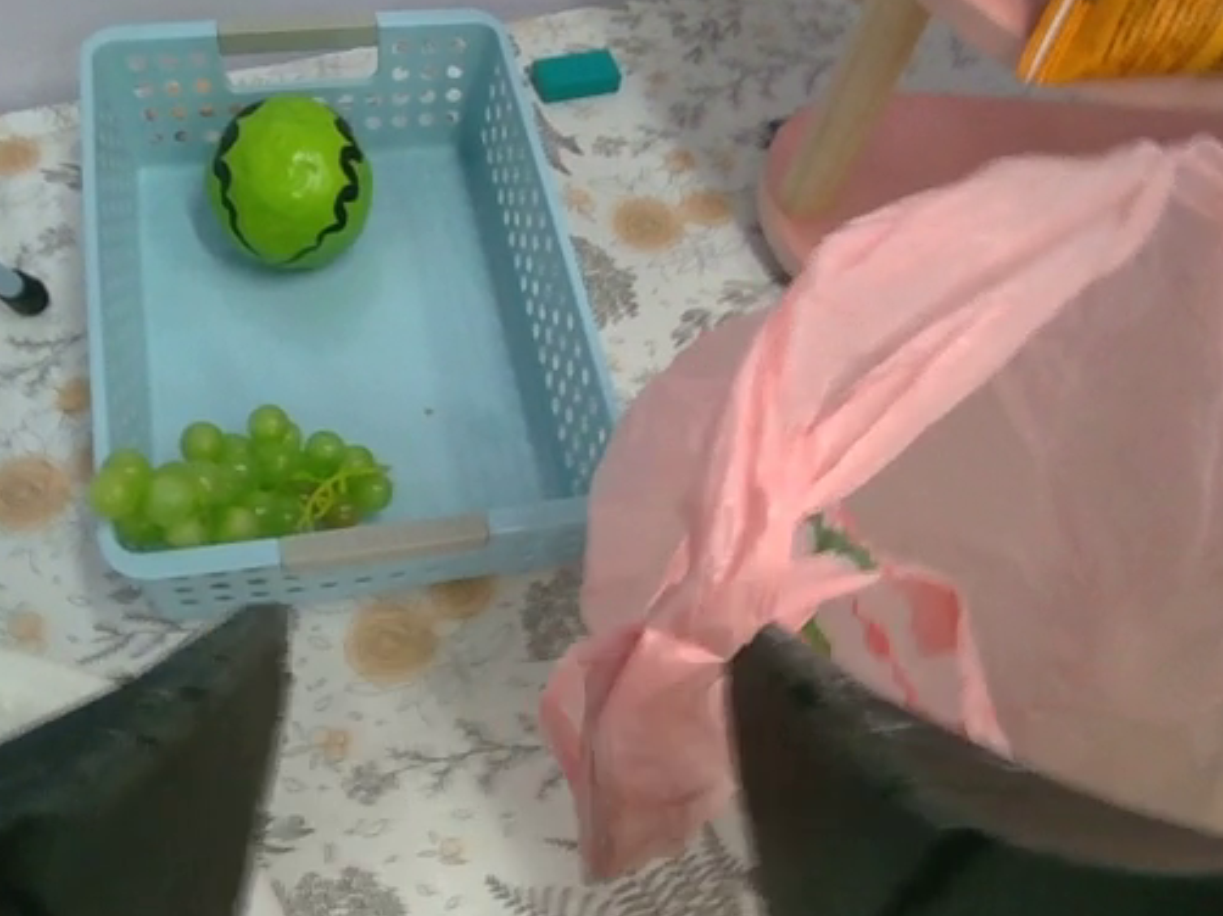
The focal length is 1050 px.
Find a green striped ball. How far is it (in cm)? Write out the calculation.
Position in the image: (291, 179)
Edge pixels: (253, 103), (324, 263)
Size in the image = √((324 - 253)² + (263 - 103)²) = 175 px
Actual size ≈ 8.1 cm
Distance = focal length × actual size / size in the image = 1050 × 8.1 / 175 = 48.6 cm
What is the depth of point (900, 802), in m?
0.081
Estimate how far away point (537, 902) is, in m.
0.423
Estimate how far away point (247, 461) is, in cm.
43.5
